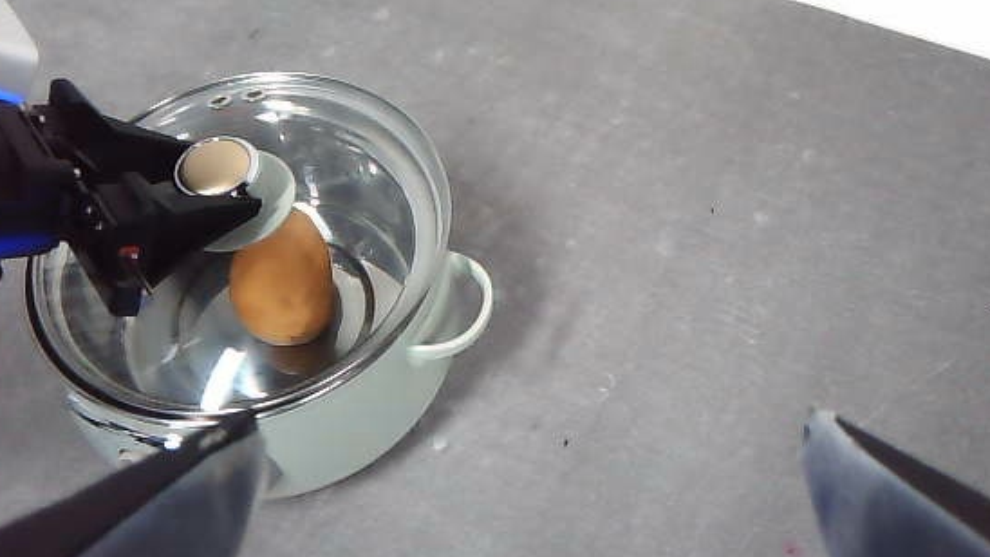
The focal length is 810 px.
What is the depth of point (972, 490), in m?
0.102
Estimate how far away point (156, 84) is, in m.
0.728
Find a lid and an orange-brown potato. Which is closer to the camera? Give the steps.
Lid: at (174, 362), depth ~ 54.9 cm
Orange-brown potato: at (282, 273), depth ~ 49.7 cm
Compare the depths: 49.7 < 54.9
Answer: orange-brown potato
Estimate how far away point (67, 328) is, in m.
0.456
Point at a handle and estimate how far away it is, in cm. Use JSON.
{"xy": [463, 264], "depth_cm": 49.5}
